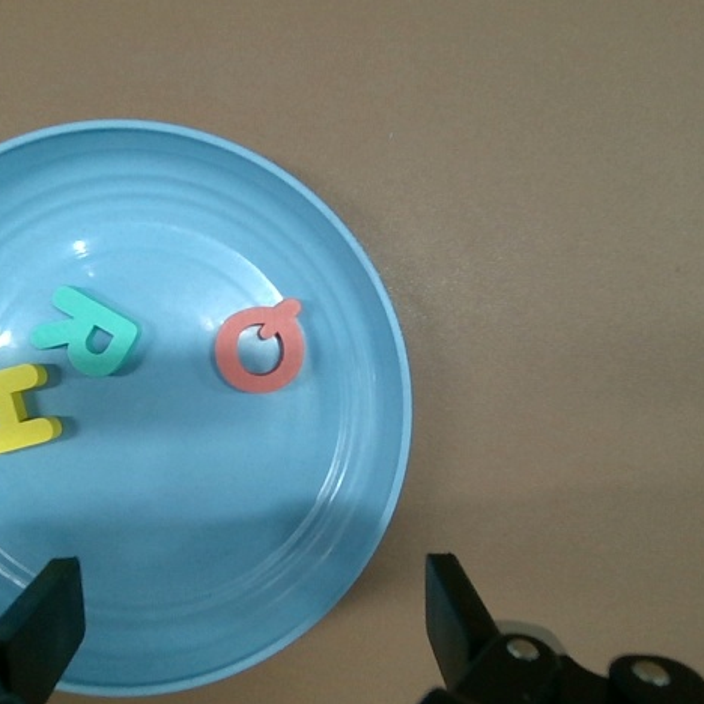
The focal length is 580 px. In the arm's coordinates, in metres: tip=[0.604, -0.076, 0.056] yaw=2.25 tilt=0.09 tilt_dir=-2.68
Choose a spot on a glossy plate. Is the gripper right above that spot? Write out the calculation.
Glossy plate: at (306, 575)
Going straight down, the gripper lands at: (260, 506)
Error right in the image ≈ 0.016 m
Error up in the image ≈ -0.023 m
Image right, in the arm's axes = (cos(yaw), sin(yaw)) = (cos(2.25), sin(2.25)) = (-0.628, 0.778)
Image up, in the arm's axes = (-sin(yaw), cos(yaw)) = (-0.778, -0.628)
Move = error right × image right + error up × image up = 0.016 × (-0.628, 0.778) + (-0.023) × (-0.778, -0.628) = (0.008, 0.027) m
Target = tip + move = (0.604, -0.076) + (0.008, 0.027) = (0.612, -0.049) m
Length of the move = √(0.008² + 0.027²) = 0.028 m
Lined up (within 0.02 m)? 0.028 ≥ 0.02, so no
